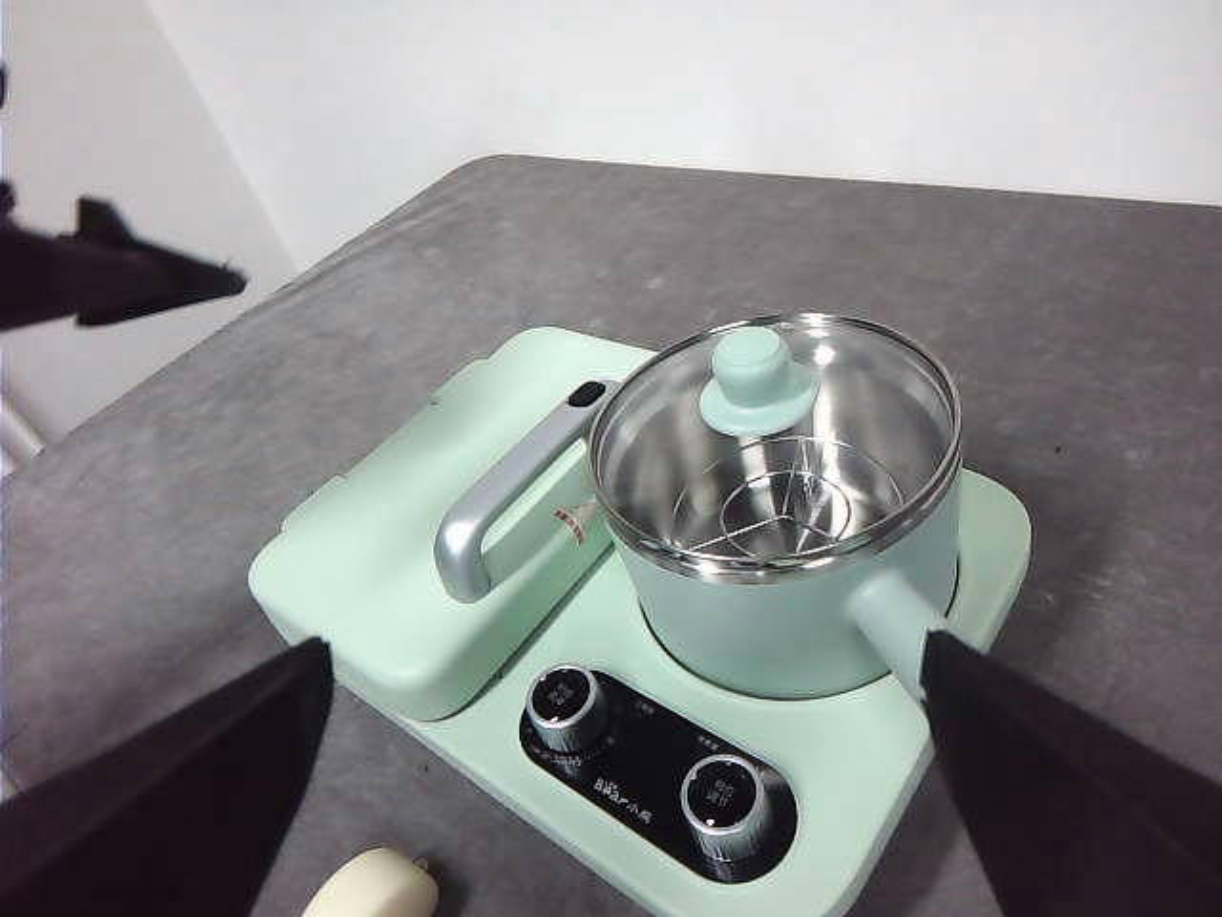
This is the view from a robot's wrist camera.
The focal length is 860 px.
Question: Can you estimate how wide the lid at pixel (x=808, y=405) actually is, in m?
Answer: approx. 0.102 metres

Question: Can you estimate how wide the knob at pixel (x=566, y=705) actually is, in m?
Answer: approx. 0.033 metres

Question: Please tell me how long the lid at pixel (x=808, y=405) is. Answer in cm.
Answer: approx. 15.2 centimetres

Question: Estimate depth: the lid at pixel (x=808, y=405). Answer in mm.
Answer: approx. 344 millimetres

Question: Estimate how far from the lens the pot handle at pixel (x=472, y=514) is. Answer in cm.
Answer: approx. 40.3 centimetres

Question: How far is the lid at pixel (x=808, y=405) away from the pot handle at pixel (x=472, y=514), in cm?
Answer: approx. 16.4 centimetres

